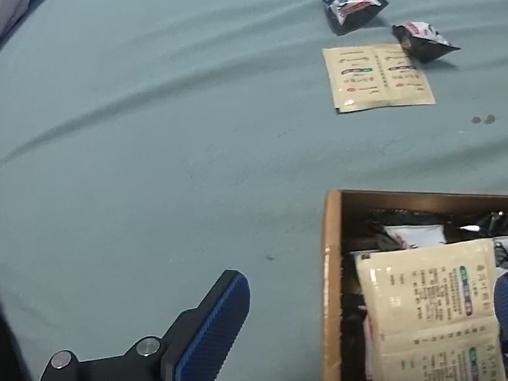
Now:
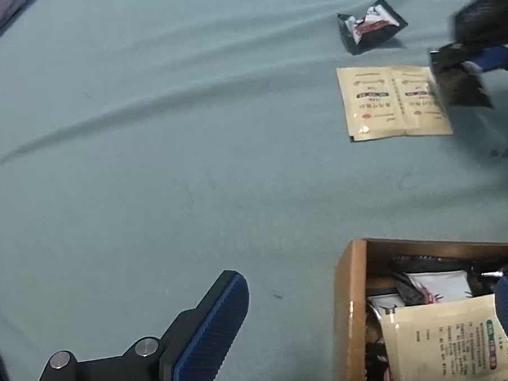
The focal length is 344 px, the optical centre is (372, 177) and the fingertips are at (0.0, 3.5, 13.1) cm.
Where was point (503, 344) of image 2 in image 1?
[478, 291]
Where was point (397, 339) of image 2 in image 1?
[373, 284]
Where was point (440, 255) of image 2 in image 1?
[416, 209]
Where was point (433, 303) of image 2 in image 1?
[407, 249]
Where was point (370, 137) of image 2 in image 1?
[355, 108]
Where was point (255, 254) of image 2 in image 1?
[250, 220]
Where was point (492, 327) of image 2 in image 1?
[465, 273]
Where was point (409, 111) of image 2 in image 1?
[392, 83]
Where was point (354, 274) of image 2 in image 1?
[329, 221]
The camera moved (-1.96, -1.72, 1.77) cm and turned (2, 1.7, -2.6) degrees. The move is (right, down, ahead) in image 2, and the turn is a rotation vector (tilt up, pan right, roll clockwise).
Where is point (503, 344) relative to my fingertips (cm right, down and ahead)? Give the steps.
In image 1: (478, 291)
Lens distortion: too large to triangulate
Estimated depth ≈ 16.0 cm
Right of the camera ≈ 7.1 cm
Down from the camera ≈ 9.0 cm
Offset = (right, down, depth) − fingertips = (7.1, 9.0, 16.0) − (0.0, 3.5, 13.1) = (7.1, 5.5, 2.9) cm
Between the fingers? no
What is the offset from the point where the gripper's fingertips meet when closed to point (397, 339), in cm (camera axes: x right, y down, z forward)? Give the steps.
In image 1: (373, 284)
Lens distortion: too large to triangulate
Estimated depth ≈ 15.6 cm
Right of the camera ≈ 1.2 cm
Down from the camera ≈ 8.0 cm
Offset = (right, down, depth) − fingertips = (1.2, 8.0, 15.6) − (0.0, 3.5, 13.1) = (1.2, 4.5, 2.5) cm
Between the fingers? no
